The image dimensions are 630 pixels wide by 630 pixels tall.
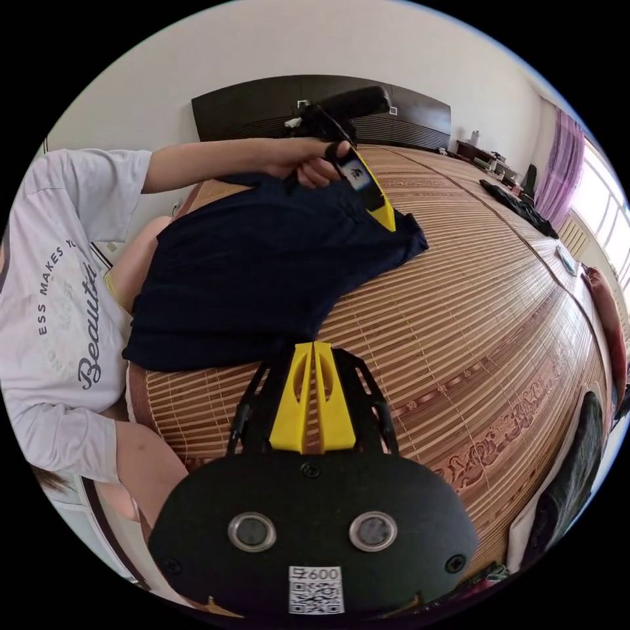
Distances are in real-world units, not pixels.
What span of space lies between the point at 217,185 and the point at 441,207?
0.919 meters

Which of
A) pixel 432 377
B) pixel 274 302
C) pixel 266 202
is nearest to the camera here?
pixel 432 377

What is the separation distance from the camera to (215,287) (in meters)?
0.319

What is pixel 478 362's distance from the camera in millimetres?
211

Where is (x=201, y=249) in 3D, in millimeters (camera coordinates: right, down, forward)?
(-281, -179, 384)

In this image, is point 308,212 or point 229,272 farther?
point 308,212

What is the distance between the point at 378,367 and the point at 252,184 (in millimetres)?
765

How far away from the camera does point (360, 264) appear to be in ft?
1.037

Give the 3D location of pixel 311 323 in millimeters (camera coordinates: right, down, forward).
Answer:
(-6, 1, 260)

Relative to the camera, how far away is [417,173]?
0.588 m

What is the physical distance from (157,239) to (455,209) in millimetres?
990

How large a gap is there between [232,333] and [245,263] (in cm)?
15.4

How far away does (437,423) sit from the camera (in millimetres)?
174

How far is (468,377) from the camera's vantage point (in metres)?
0.202

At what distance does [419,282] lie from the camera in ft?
0.967

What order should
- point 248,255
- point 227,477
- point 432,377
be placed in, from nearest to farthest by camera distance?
point 227,477 → point 432,377 → point 248,255

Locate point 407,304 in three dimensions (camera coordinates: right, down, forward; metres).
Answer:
(0.147, -0.029, 0.274)

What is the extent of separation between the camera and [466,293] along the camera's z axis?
0.907ft

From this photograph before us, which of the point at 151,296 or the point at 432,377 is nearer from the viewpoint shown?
the point at 432,377

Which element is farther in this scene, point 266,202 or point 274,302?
point 266,202

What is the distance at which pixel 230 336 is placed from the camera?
265mm

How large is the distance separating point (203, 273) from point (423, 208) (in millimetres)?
607

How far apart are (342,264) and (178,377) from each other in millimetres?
339
